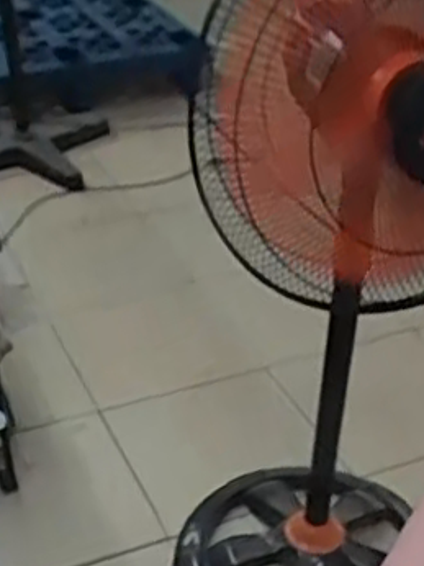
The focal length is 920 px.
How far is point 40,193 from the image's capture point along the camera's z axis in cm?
250.0

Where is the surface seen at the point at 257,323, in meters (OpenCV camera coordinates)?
(0.096, 0.085, 1.936)

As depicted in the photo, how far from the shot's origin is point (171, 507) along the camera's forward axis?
72.37 inches

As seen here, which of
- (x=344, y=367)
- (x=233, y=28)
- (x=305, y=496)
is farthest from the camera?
(x=305, y=496)

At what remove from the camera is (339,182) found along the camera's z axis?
1.052 metres

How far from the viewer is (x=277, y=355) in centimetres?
194.1

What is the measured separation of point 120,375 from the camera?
1.898 metres

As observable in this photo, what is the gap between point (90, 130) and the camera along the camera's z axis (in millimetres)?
2837

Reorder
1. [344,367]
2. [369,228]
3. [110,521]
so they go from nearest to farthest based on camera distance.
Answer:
[369,228]
[344,367]
[110,521]

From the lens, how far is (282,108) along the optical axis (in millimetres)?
1007

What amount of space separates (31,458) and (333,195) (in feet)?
2.946

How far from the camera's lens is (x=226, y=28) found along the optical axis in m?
0.940

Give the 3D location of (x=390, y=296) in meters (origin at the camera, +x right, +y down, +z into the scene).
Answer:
(0.216, 0.018, 1.127)

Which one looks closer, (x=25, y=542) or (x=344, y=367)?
(x=344, y=367)

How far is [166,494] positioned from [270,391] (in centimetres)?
31.0

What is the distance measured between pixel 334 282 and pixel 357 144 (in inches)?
8.11

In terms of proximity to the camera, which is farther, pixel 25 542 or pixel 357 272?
pixel 25 542

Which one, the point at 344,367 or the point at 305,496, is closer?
the point at 344,367

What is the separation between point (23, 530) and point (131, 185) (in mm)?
1211

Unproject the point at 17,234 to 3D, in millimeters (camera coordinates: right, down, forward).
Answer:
(-472, -113, 2274)

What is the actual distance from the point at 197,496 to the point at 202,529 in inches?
9.51

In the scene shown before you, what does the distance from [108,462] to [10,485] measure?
23.1 centimetres

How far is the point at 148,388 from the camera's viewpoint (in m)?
1.882
